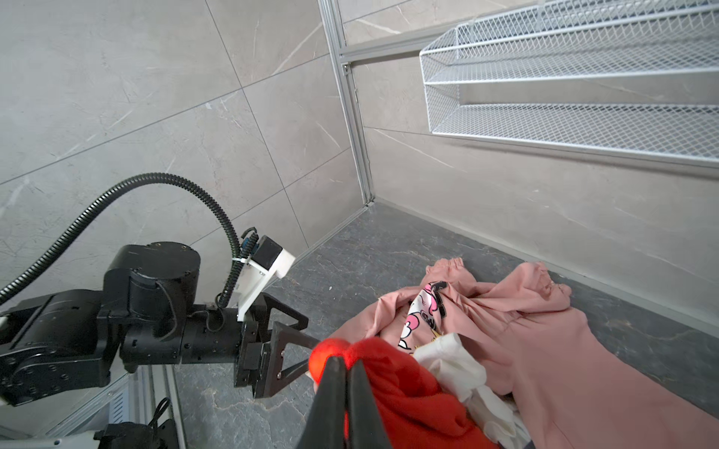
From this vantage point, how far off is the surface at (377,386)? Answer in a sentence.
The camera is 9.6 cm from the surface at (377,386).

Estimate the true distance between the surface at (72,324) and the surface at (156,302). Answer in a sentence.
They're about 6.2 cm apart.

I want to know how far the surface at (156,302) is from the camera. Tell me briefly.
Approximately 23.1 cm.

Now find how far the surface at (533,185) is from the surface at (628,168). Tell me briefly.
Approximately 12.7 cm.

From this vantage point, how far off is the surface at (600,366)? Tell me briefly.
36.9 cm or so.

